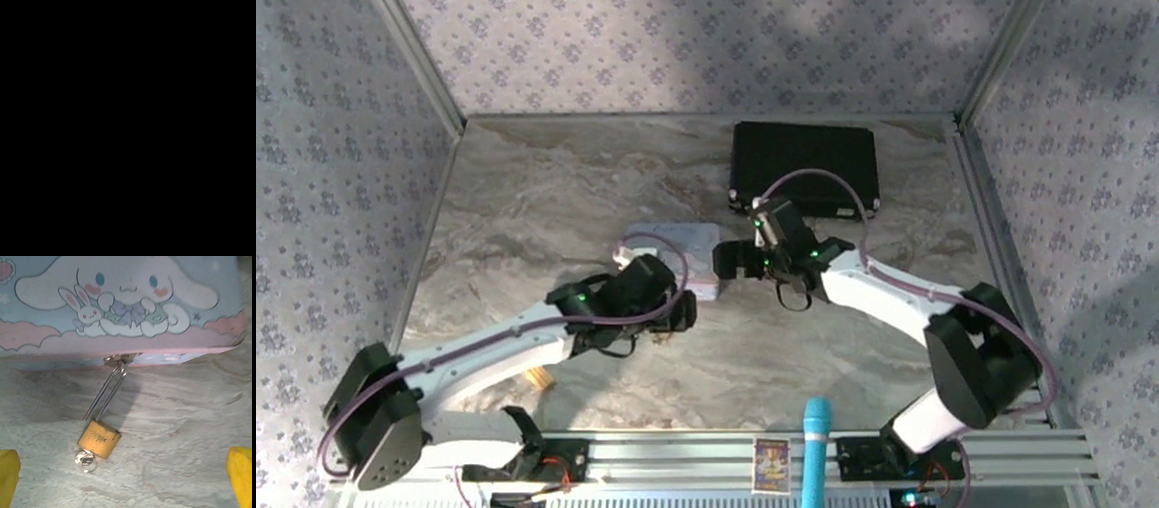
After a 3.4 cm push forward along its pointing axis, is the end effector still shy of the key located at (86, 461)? Yes
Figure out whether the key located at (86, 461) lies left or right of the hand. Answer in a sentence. The answer is left.
